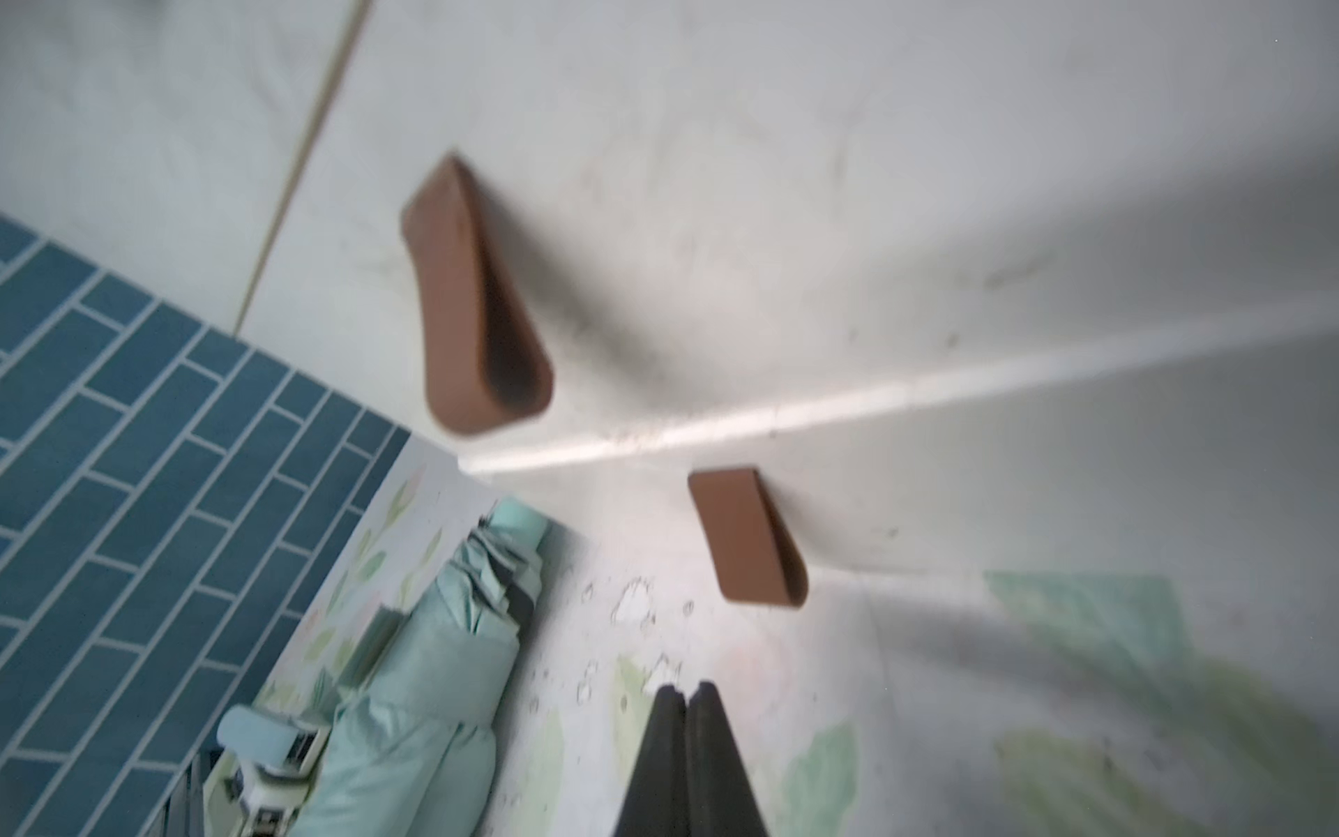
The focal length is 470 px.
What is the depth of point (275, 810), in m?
0.293
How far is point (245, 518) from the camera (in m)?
0.530
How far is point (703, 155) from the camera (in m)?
0.052
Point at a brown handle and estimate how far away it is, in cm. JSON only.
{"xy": [485, 361], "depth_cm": 6.2}
